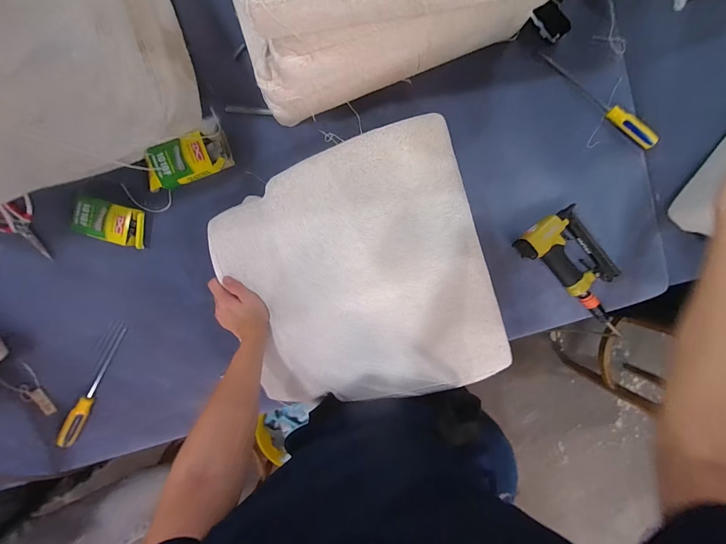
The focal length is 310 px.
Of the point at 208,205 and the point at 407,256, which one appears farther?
the point at 208,205

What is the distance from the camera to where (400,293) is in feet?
1.89

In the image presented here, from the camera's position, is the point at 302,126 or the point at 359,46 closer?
the point at 359,46

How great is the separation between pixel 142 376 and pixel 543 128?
103.8cm

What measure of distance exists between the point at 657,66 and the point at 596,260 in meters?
0.41

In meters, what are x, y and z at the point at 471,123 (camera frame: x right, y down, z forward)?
(0.222, -0.303, 0.633)

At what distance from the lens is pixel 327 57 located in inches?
16.33

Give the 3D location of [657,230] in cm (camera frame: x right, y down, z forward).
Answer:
(64.2, -9.1, 67.7)

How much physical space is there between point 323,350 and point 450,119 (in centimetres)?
52.8

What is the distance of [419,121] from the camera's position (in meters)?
0.55

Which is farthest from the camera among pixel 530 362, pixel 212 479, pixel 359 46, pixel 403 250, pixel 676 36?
pixel 530 362

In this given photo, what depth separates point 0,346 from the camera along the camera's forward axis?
64.3 cm

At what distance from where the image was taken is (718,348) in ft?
1.07

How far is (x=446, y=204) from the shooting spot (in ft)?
1.83

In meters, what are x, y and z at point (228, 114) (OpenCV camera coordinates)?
(-0.272, -0.318, 0.628)

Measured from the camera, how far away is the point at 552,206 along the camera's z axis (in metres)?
0.66

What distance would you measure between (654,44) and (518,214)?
427 millimetres

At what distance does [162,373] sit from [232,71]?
27.27 inches

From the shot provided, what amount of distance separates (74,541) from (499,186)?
121.2 cm

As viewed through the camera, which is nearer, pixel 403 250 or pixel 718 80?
pixel 403 250

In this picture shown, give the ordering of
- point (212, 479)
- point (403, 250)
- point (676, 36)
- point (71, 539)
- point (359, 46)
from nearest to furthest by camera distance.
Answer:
1. point (212, 479)
2. point (359, 46)
3. point (403, 250)
4. point (676, 36)
5. point (71, 539)

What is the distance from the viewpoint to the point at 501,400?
1.41 metres

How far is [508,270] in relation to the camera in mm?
660
